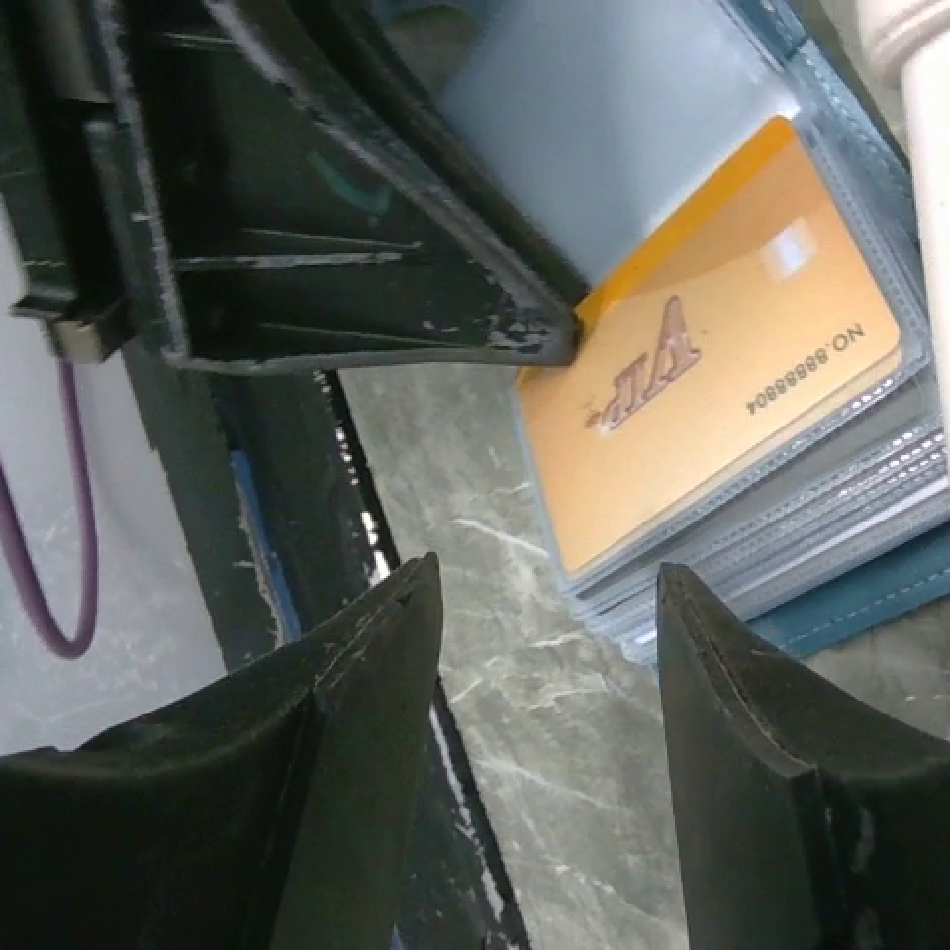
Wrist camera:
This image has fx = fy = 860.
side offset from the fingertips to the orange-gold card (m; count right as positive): 0.04
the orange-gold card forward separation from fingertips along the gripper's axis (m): 0.04
